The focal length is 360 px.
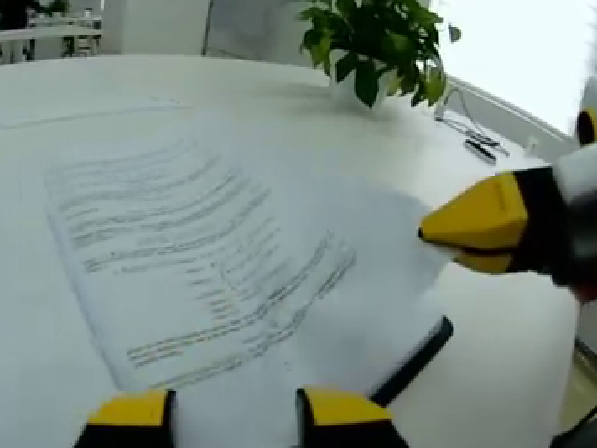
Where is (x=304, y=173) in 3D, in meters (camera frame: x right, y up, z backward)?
(0.007, 0.053, -0.368)

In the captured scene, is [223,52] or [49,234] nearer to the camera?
[49,234]

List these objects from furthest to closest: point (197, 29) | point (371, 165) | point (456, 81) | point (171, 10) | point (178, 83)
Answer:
point (197, 29), point (171, 10), point (456, 81), point (178, 83), point (371, 165)

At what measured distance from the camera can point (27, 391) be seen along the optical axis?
9.9 cm

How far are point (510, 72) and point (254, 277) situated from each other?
2.368 metres

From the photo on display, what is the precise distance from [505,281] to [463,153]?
1.763ft

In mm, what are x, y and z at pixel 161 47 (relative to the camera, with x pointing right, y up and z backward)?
(-1050, 1443, -2447)

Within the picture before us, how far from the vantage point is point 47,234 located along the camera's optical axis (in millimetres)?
177

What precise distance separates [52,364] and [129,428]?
74mm

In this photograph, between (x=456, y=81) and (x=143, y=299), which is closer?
(x=143, y=299)

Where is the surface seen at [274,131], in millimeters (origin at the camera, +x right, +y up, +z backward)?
(-31, 127, -475)

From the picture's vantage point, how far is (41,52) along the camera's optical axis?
3.298 meters

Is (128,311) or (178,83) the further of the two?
(178,83)

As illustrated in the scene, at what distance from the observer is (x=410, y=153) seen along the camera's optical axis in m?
0.583

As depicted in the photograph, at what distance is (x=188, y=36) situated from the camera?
2574 mm

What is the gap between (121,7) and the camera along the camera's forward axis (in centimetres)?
206.1

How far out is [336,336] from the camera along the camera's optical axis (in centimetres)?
17.5

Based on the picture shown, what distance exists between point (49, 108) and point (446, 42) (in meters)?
2.414

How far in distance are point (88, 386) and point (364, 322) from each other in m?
0.143

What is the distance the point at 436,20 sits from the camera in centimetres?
68.1

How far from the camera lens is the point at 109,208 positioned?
216 millimetres

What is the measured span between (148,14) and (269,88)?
219.5 centimetres

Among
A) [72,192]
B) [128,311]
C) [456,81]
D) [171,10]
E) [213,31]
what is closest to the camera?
[128,311]
